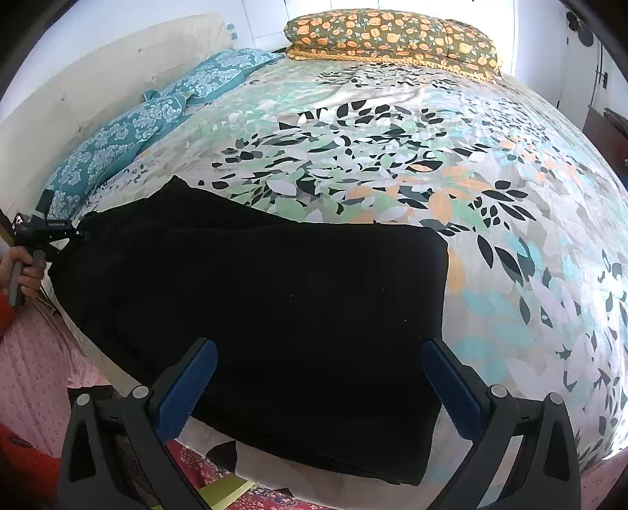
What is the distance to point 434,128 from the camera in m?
0.33

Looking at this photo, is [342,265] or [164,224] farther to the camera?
[164,224]

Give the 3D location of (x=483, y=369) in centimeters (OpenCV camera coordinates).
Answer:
(11.9, 7.2, 13.2)

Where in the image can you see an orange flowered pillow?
[392,35]

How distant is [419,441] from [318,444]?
62 mm

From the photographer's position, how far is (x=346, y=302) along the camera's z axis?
160 mm

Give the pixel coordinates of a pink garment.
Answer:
(35,372)

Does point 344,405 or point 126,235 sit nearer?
point 344,405

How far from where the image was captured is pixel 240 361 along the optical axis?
0.492 feet

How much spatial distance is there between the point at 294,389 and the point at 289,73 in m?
1.05

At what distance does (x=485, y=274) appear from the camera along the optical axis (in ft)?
0.58

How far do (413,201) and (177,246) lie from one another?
25.1 cm

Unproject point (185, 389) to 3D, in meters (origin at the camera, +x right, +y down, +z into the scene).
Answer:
(-0.049, 0.045, 0.073)

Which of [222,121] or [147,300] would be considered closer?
[147,300]

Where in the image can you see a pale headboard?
(98, 86)

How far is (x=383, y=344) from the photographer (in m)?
0.14

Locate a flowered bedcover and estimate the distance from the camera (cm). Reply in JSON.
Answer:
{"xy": [392, 137], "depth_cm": 32.9}

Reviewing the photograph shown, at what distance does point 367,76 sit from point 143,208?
28.62 inches

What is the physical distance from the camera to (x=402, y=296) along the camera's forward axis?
156 millimetres

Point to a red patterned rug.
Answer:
[274, 498]

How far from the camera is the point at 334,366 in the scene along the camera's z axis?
0.14 metres

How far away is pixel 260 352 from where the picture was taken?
5.97 inches
